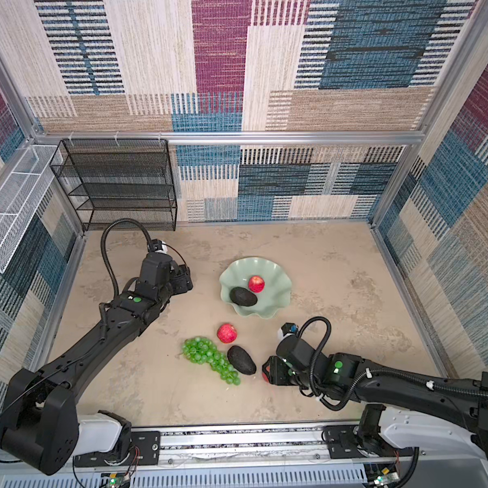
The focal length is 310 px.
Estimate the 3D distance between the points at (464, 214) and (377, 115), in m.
0.38
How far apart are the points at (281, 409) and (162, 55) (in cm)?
96.7
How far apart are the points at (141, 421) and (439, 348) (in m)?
0.89
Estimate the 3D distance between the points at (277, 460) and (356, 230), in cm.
86.1
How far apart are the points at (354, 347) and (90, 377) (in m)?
0.74
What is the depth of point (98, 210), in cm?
119.2
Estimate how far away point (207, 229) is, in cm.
122.3
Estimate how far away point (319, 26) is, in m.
0.75
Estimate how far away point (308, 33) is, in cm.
76.3
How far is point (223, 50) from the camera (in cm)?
78.8
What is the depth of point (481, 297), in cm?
77.6
